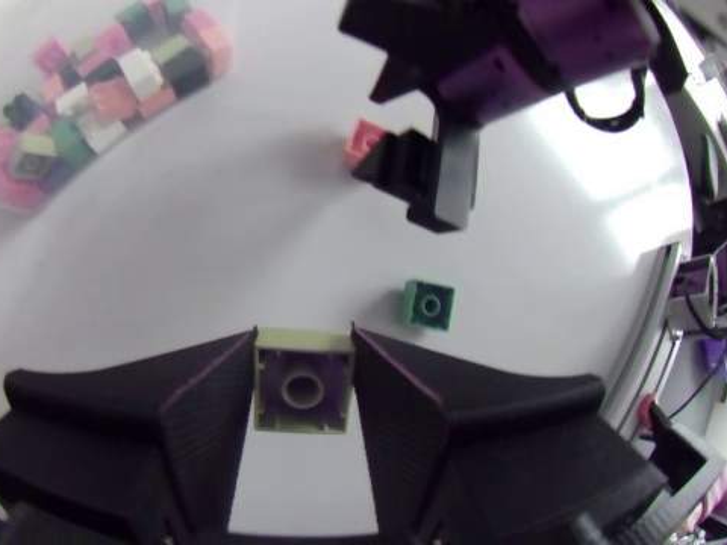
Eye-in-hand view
distance from camera to point (430, 82), in millimetres? Approx. 143 mm.
Please tell me the depth of point (546, 118) as seen from the camera. (in millimetres) Approx. 313 mm.
If you stretched a string from point (279, 498) straight to point (191, 305), how long would it be, in millimetres? Approx. 158 mm.
Range to point (280, 485), in millimetres? Approx. 211 mm.
